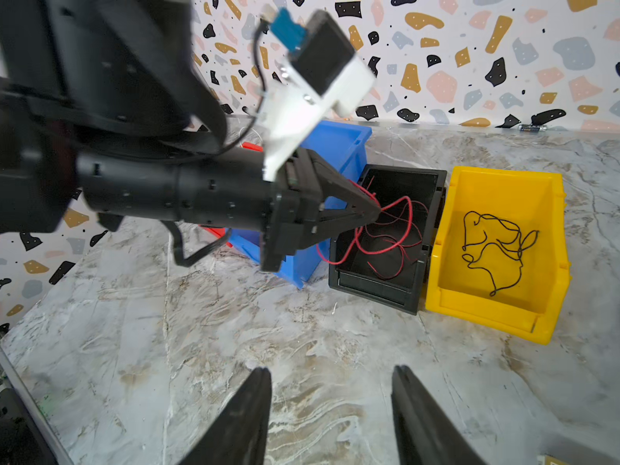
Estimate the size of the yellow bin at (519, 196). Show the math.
True size ≈ 18.5 cm
Edge pixels: (485, 325), (525, 171)
Size in the image = √((525 − 485)² + (325 − 171)²) = 159 px
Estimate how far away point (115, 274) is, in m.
0.536
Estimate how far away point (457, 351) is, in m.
0.303
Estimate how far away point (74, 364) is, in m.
0.435
